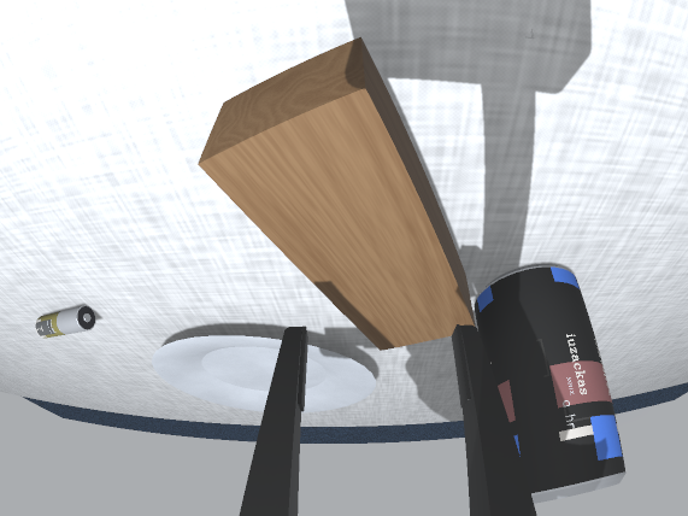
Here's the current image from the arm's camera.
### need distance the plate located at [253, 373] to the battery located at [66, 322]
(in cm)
Measured point to point, the plate located at [253, 373] and the battery located at [66, 322] are 15.8 cm apart.

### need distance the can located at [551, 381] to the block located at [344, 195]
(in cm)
Measured point to point, the can located at [551, 381] and the block located at [344, 195] are 12.9 cm apart.

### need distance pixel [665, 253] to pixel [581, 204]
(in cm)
Measured point to point, pixel [665, 253] and pixel [581, 204] are 9.6 cm apart.

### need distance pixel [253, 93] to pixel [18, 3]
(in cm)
Measured point to point, pixel [253, 93] and pixel [18, 3] are 9.5 cm apart.

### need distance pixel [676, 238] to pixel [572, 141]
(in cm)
Measured point to point, pixel [676, 238] and pixel [572, 141] are 12.1 cm apart.

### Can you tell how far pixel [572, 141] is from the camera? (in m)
From the lens, pixel [572, 141] is about 0.137 m away.

